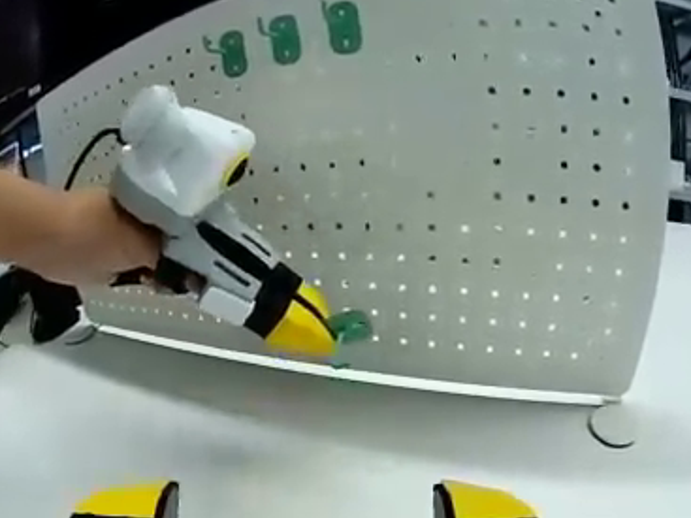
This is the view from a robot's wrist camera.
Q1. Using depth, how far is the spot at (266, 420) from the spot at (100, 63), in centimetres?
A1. 43.4 cm

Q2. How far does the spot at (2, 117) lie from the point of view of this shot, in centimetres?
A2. 53.5 cm

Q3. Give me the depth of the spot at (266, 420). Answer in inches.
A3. 12.8 in

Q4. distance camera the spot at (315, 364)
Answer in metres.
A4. 0.396 m

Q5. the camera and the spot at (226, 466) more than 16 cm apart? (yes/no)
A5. yes

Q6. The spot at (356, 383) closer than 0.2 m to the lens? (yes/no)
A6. no

